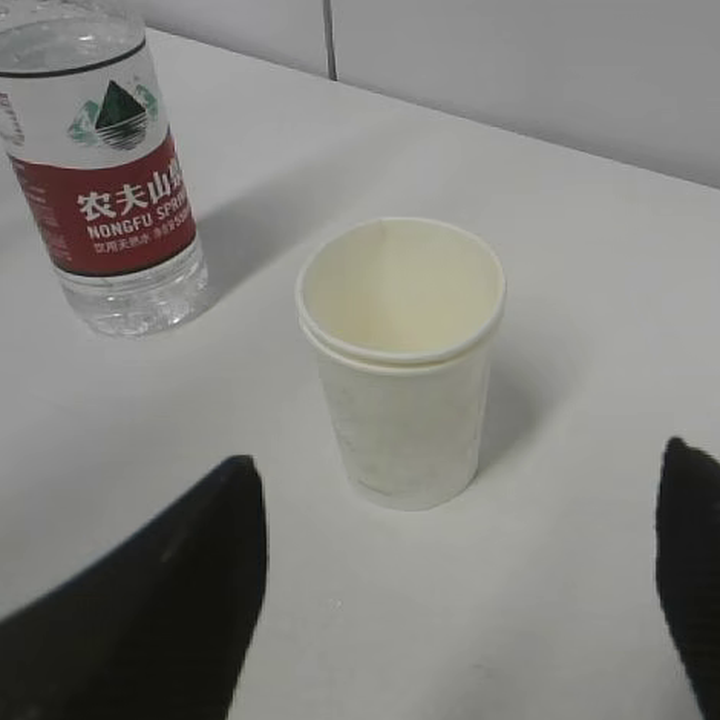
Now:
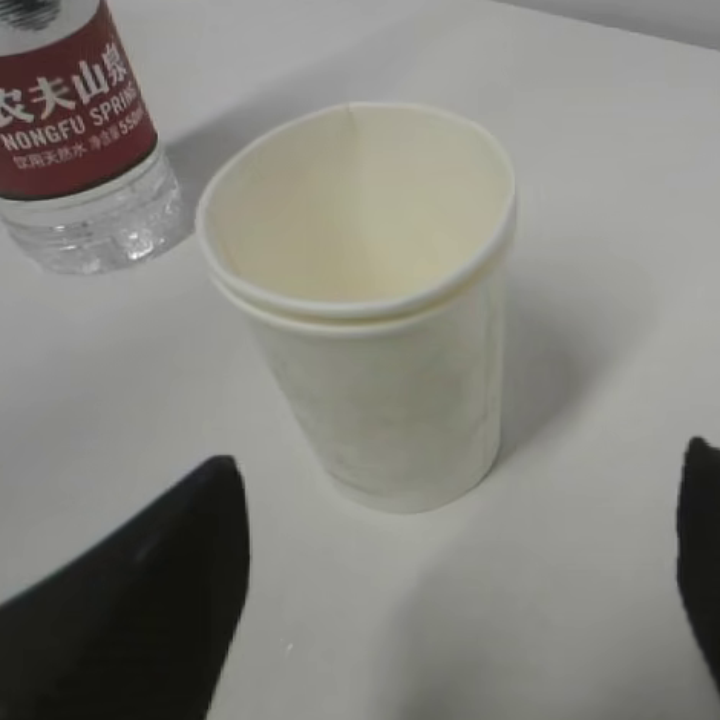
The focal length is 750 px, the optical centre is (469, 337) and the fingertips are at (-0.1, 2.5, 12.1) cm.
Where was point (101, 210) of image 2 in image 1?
[153, 285]
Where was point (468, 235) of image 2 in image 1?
[464, 310]
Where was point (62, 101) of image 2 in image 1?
[138, 202]
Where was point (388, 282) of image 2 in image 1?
[413, 340]
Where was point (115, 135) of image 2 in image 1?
[171, 227]
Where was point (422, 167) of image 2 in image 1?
[433, 262]
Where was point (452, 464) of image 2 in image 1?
[451, 472]
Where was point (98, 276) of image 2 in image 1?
[140, 338]
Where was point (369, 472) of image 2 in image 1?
[393, 478]
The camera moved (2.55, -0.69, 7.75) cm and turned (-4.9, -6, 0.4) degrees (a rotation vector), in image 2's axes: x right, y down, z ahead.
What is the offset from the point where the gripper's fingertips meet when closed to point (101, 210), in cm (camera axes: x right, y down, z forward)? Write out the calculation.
Match in image 1: (153, 285)
Lens distortion: small
Without the rotation = (153, 285) rotated by (4.9, 6, -0.4) degrees = (239, 225)
Shift in x = 239 - 101 = 138 px
Pixels from centre = 239 - 469 = -230 px
Depth = (focal length * move right - pixels from centre * move ahead) / shift = (750 * 2.55 - (-230) * 7.75) / 138 = (1912.5 - (-1782.5)) / 138 = 3695 / 138 = 26.8 cm
Right of the camera ≈ -12.9 cm
Down from the camera ≈ -4.5 cm
From the fingertips = (right, down, depth) - fingertips = (-12.9, -4.5, 26.8) - (-0.1, 2.5, 12.1) = (-12.8, -7.0, 14.7) cm
Would closing now pinch that exact spot? no
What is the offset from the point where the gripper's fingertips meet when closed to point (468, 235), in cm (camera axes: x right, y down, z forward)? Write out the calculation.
Match in image 1: (464, 310)
Lens distortion: small
Without the rotation = (464, 310) rotated by (4.9, 6, -0.4) degrees = (543, 245)
Shift in x = 543 - 468 = 75 px
Pixels from centre = 543 - 469 = 74 px
Depth = (focal length * move right - pixels from centre * move ahead) / shift = (750 * 2.55 - 74 * 7.75) / 75 = (1912.5 - 573.5) / 75 = 1339 / 75 = 17.9 cm
Right of the camera = (x - centre x) * depth / focal length = (468 - 469) * 17.9 / 750 = 0.0 cm
Down from the camera = (y - centre y) * depth / focal length = (235 - 337) * 17.9 / 750 = -2.4 cm
From the fingertips = (right, down, depth) - fingertips = (0.0, -2.4, 17.9) - (-0.1, 2.5, 12.1) = (0.1, -4.9, 5.8) cm
Would closing now pinch that exact spot? no
